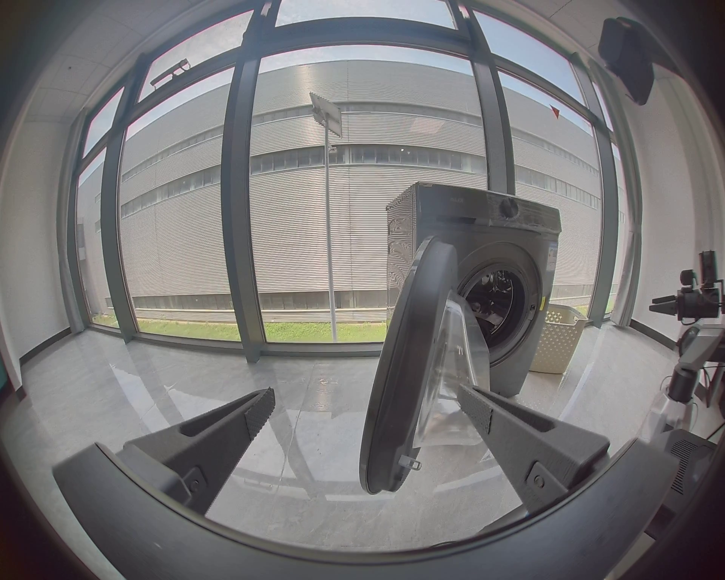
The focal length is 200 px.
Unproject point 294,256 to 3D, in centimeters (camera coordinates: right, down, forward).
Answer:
(-38.5, -18.7, 108.6)

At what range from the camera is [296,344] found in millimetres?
1218

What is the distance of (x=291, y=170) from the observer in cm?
96.6

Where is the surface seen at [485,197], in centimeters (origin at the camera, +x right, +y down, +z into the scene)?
(35.5, -26.6, 47.7)

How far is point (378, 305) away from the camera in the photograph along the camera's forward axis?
1.176m

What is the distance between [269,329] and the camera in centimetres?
119.1

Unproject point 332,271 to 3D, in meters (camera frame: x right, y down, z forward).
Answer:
(-0.167, -0.101, 1.108)

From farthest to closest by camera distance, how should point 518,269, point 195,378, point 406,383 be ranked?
point 195,378 > point 518,269 > point 406,383

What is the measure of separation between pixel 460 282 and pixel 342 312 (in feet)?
2.523

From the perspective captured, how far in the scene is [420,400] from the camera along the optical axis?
0.169 meters

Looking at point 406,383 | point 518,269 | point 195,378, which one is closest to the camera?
point 406,383

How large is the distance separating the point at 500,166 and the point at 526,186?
310 millimetres

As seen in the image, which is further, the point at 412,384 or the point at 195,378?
the point at 195,378

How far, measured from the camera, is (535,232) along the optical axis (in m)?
0.508

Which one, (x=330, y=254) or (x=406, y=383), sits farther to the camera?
(x=330, y=254)

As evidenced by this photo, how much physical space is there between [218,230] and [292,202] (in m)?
0.519

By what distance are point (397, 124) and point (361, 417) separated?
150.2 centimetres

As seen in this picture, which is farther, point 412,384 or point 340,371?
point 340,371

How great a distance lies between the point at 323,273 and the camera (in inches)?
43.80

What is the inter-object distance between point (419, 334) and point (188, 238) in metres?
1.530

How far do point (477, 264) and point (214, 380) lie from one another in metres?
1.372

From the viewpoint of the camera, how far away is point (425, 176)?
98.5 centimetres

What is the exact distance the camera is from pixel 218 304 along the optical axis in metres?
1.151
